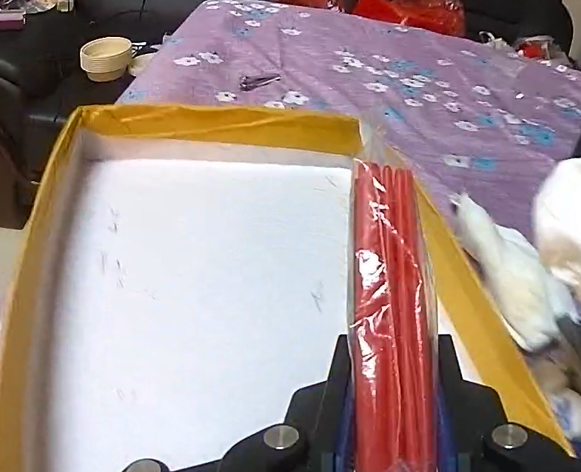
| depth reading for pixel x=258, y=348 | 0.227 m |
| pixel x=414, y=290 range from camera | 0.097 m |
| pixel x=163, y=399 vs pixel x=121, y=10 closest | Pixel x=163, y=399 |
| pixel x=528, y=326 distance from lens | 0.245 m |
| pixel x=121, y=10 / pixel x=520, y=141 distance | 1.333 m |
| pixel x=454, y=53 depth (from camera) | 0.629 m |
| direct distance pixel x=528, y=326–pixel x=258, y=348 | 0.160 m |
